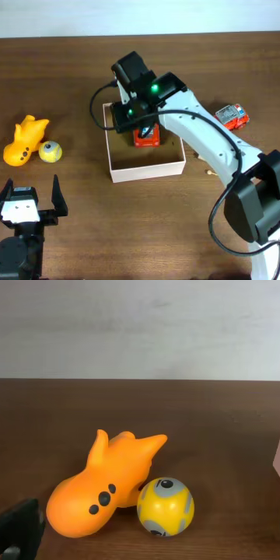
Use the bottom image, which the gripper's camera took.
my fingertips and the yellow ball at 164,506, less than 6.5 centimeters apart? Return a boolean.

False

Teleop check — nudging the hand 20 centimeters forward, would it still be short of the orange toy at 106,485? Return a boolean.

False

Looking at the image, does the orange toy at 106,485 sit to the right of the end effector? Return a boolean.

False

